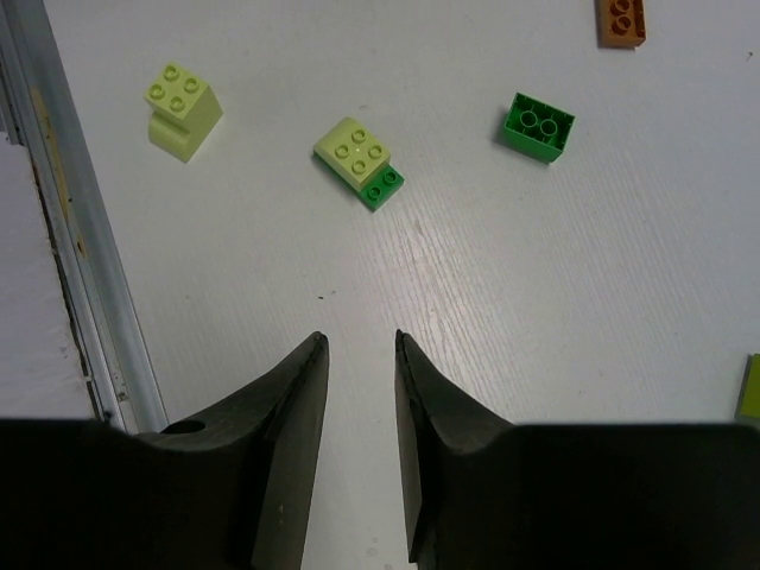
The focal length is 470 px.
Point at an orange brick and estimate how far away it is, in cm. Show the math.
Position in the image: (621, 19)
Endpoints: (597, 24), (645, 24)
Span in the image = 645 - 597 = 48 px
True span ≈ 3.7 cm
Distance from the camera = focal length × true span / span in the image = 470 × 3.7 / 48 = 36.2 cm
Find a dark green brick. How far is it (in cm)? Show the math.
Position in the image: (538, 128)
Endpoints: (506, 116), (565, 142)
Span in the image = √((565 - 506)² + (142 - 116)²) = 64 px
True span ≈ 4.8 cm
Distance from the camera = focal length × true span / span in the image = 470 × 4.8 / 64 = 35.2 cm
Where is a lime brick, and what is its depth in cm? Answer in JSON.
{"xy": [185, 109], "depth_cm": 30.7}
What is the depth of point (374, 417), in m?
0.323
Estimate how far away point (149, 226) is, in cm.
33.2
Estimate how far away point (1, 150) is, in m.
0.328
